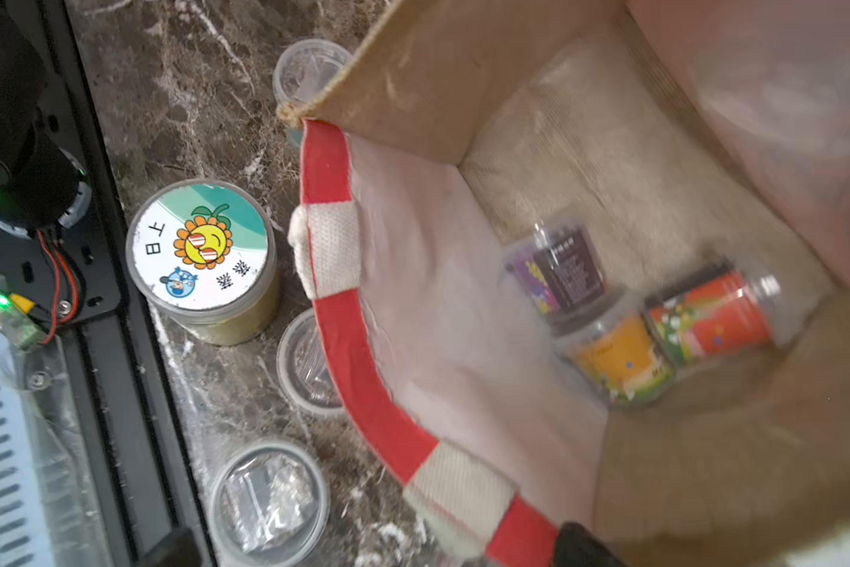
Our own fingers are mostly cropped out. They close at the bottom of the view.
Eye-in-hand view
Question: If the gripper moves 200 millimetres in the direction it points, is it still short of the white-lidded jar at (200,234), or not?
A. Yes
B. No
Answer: B

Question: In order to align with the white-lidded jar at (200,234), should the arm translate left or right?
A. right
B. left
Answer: B

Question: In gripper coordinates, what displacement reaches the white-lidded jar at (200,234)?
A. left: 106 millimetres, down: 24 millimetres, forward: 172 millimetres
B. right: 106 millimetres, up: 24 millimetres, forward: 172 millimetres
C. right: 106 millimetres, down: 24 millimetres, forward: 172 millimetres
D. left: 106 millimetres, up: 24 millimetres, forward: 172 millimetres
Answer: D

